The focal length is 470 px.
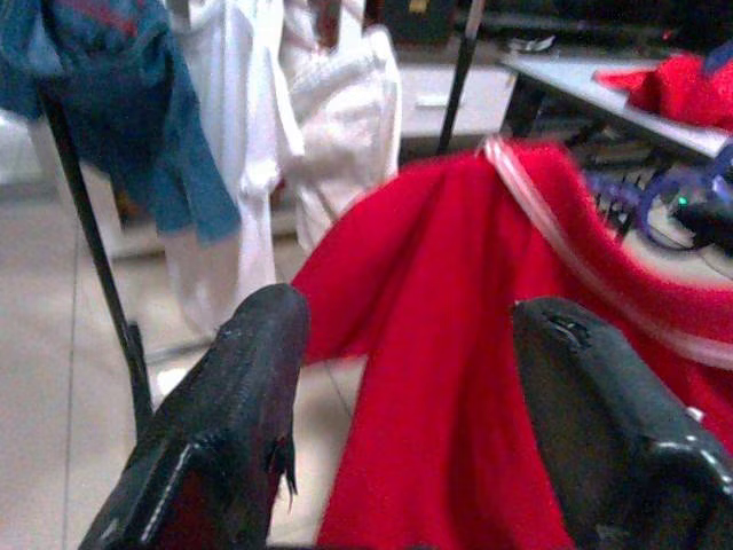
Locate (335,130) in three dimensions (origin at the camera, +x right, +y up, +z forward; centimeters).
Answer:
(-5.4, 23.6, 74.2)

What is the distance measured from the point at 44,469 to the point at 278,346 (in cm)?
101.0

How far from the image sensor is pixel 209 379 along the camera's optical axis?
6.6cm

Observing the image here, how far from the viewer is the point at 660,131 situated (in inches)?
27.16

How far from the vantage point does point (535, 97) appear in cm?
88.1

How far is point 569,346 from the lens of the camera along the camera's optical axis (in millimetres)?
74

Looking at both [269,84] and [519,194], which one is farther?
[269,84]

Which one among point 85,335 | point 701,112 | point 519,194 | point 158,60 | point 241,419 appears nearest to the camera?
point 241,419

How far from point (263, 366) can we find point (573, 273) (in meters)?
0.184

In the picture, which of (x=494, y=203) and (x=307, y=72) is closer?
(x=494, y=203)

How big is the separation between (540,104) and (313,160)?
1.486 ft

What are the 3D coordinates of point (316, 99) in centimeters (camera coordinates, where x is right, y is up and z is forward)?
(-8.0, 27.5, 71.2)

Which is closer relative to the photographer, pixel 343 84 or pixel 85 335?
pixel 343 84

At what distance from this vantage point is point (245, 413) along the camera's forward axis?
0.202ft

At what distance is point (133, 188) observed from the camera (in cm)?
71.7

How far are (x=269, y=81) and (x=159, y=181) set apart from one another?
8.79 inches

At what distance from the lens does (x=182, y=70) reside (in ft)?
1.811

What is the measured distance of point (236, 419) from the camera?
0.196 ft

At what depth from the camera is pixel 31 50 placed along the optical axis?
55.8 cm

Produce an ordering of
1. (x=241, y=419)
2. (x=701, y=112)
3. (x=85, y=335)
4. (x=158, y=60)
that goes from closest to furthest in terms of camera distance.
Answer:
(x=241, y=419), (x=158, y=60), (x=701, y=112), (x=85, y=335)

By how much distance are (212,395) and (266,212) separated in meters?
0.703

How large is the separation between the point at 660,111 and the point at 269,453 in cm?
85.4

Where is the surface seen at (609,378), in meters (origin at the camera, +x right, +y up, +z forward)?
(0.034, -0.014, 0.065)
